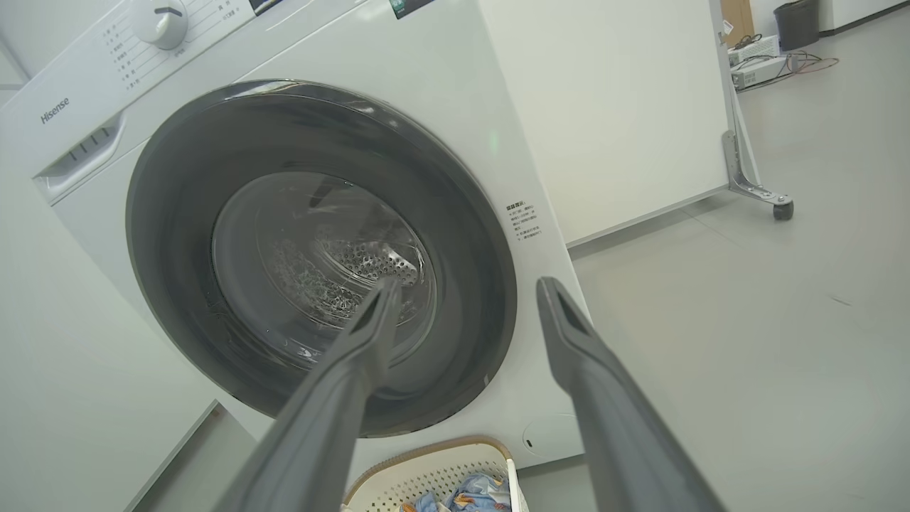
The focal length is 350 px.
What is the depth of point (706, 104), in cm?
90.1
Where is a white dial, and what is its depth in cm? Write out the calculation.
Location: (161, 22)
Edges: (133, 25), (188, 25)
Size in the image = 188 - 133 = 55 px
True size ≈ 5.2 cm
Depth = focal length × true size / size in the image = 350 × 5.2 / 55 = 33.1 cm
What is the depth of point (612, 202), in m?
1.025
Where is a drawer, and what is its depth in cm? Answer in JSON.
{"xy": [78, 153], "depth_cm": 41.2}
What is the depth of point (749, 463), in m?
0.463
